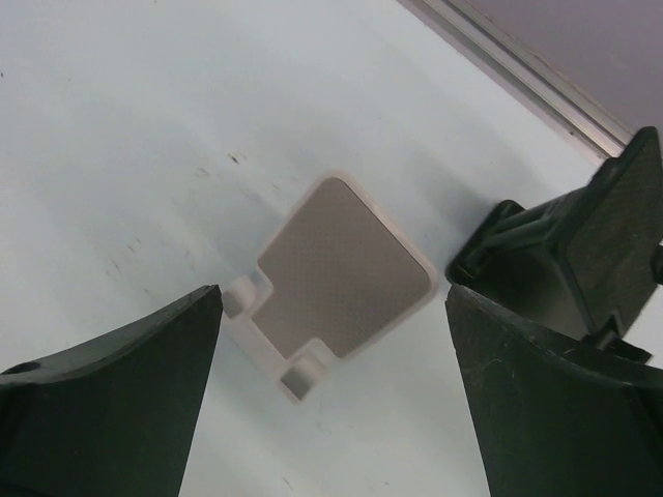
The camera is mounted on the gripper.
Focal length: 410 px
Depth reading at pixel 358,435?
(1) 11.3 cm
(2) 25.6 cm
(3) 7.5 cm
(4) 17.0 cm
(2) 25.6 cm
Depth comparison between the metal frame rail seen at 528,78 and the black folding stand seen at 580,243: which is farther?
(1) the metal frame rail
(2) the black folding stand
(1) the metal frame rail
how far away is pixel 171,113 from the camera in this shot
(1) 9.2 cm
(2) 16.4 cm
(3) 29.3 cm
(3) 29.3 cm
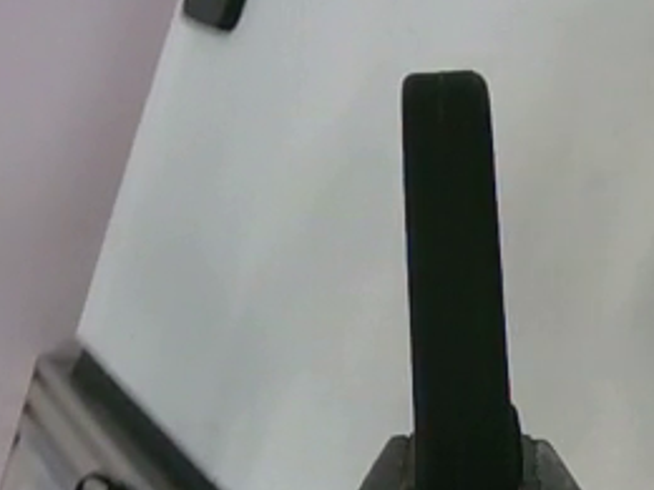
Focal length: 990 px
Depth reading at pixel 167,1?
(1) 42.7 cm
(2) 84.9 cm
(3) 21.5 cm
(2) 84.9 cm
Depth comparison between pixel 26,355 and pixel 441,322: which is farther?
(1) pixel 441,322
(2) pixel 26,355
(2) pixel 26,355
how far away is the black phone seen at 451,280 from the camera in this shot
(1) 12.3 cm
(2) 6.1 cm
(1) 12.3 cm
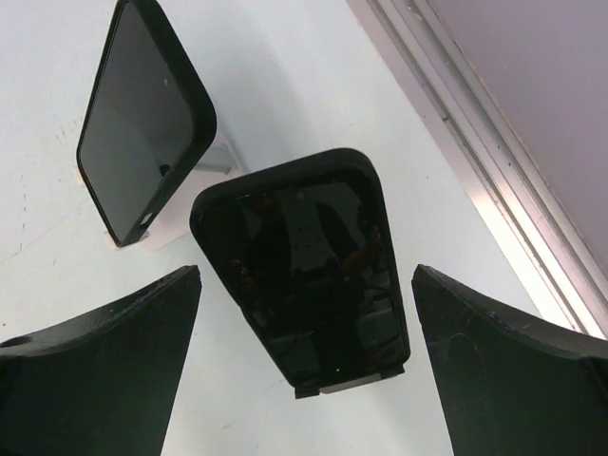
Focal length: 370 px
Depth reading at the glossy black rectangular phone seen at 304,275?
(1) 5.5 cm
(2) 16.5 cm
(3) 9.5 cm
(2) 16.5 cm
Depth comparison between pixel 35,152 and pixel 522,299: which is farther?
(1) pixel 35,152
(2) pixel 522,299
(1) pixel 35,152
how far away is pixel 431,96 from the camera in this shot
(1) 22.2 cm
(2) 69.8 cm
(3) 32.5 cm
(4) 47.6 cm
(3) 32.5 cm
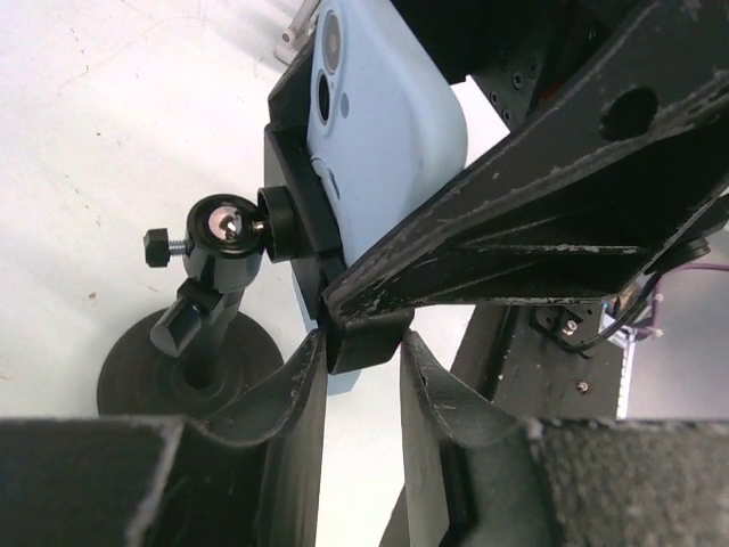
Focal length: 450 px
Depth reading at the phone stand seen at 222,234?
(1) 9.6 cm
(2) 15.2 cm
(2) 15.2 cm
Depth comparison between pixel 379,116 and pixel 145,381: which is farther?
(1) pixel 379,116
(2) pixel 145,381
(2) pixel 145,381
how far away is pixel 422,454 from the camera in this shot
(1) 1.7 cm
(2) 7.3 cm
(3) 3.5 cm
(2) 7.3 cm
